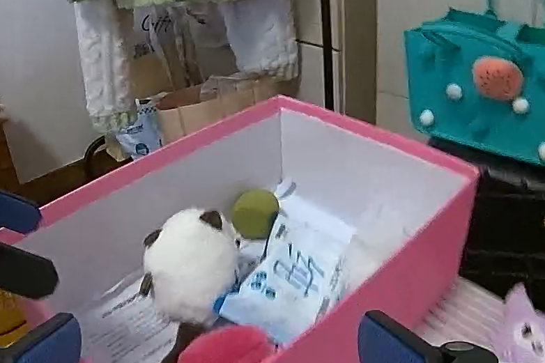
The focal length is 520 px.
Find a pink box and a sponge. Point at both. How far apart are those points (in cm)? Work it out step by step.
Pink box: at (341, 162), depth ≈ 44.7 cm
Sponge: at (256, 209), depth ≈ 45.5 cm
Gap in the image plane ≈ 8.5 cm
Depth gap = 45.5 - 44.7 = 0.8 cm
Total distance = √(gap in the image plane² + depth gap²) = √(8.5² + 0.8²) = 8.5 cm
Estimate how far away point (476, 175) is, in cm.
33.7
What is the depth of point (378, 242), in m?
0.377
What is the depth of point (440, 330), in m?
0.363
